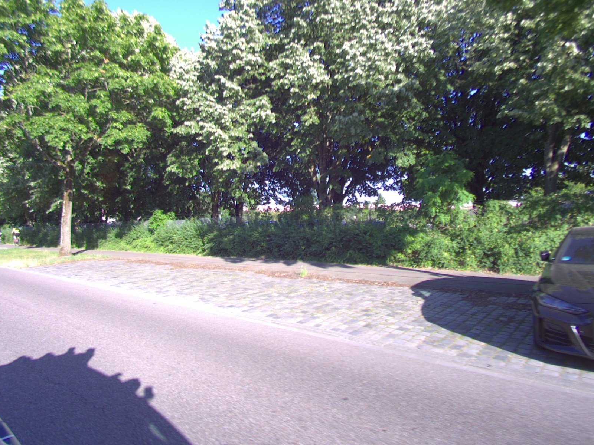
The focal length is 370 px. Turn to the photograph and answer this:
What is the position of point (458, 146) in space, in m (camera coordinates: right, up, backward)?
(7.46, 3.46, -17.82)

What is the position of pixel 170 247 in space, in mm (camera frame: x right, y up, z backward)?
(-7116, -1360, -20343)

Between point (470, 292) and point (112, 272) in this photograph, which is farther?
point (112, 272)

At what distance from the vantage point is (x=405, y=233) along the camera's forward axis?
42.0 ft

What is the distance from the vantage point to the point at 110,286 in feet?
35.5

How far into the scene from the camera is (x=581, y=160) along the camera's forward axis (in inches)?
681

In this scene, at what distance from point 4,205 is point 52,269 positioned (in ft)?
82.4

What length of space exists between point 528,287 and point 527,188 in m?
12.1

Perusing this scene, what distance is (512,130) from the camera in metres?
16.4

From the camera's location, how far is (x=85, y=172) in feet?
74.0

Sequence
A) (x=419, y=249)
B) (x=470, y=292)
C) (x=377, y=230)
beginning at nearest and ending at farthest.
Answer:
(x=470, y=292) → (x=419, y=249) → (x=377, y=230)

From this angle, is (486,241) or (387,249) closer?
(486,241)

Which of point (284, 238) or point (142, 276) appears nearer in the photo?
point (142, 276)

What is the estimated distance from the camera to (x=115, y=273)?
1359 cm

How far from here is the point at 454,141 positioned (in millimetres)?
16633

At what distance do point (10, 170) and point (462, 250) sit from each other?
108 ft

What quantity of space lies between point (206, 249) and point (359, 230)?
8.22m

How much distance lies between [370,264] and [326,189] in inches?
237

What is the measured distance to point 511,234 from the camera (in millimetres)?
11795

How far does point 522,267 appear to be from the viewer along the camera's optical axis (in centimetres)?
1031

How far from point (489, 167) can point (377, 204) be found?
7680 millimetres

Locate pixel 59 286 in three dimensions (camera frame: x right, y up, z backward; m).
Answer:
(-7.17, -1.89, -10.73)

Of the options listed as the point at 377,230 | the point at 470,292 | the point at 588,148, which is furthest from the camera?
the point at 588,148
